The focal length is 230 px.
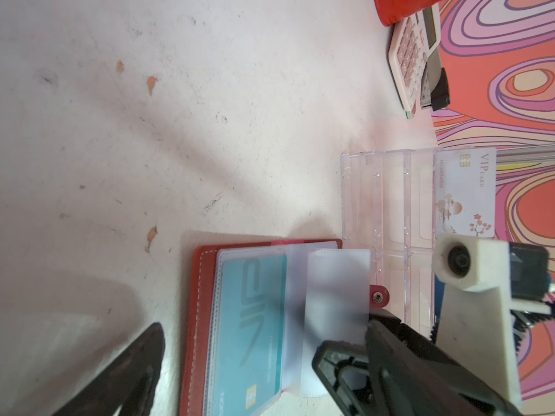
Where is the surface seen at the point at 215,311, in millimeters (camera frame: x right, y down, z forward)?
(-33, 51, 123)

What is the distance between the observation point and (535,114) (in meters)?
0.61

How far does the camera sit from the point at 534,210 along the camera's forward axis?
0.68 m

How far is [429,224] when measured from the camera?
0.26m

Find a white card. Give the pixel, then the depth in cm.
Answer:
[467, 194], 25.8 cm

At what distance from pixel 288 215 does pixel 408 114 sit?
0.38 metres

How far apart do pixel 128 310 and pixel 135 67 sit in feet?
0.32

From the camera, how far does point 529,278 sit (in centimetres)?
15.2

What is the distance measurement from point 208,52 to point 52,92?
0.07 metres

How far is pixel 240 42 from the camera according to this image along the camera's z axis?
137mm

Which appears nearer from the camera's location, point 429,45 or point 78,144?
point 78,144

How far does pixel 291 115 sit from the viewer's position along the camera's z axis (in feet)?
0.58

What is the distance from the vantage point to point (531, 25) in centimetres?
44.6

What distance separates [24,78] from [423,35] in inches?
20.37

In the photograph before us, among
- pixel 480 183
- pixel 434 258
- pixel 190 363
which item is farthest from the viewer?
pixel 480 183

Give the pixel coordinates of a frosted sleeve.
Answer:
[337,288]

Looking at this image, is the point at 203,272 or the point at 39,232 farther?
the point at 203,272

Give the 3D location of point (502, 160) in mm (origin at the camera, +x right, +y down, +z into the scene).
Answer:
(688, -137, 748)

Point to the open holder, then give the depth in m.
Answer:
[198, 306], 0.115 m

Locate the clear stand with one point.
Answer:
(384,201)

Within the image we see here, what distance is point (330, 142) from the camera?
0.736 ft
